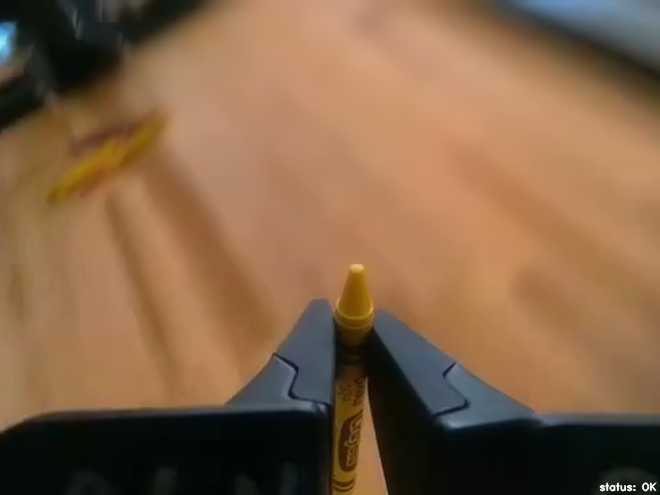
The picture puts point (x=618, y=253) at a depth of 0.28 m.
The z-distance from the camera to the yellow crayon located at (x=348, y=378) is 0.10 m.
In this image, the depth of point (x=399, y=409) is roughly 0.07 m.
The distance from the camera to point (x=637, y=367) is 0.25 m.
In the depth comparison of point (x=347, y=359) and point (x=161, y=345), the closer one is point (x=347, y=359).
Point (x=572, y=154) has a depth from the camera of 0.32 m.
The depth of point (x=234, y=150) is 0.41 m.
